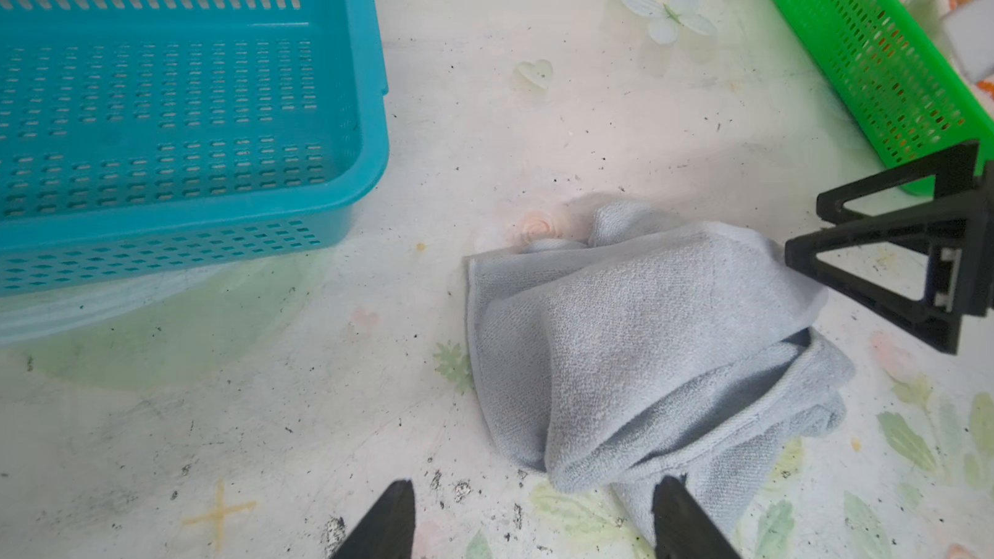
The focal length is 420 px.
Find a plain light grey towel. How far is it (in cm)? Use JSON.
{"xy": [652, 362], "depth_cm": 20.8}
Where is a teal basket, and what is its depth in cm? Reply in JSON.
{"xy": [175, 74], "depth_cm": 30.8}
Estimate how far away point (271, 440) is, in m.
0.24
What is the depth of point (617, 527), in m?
0.26
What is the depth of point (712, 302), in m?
0.23
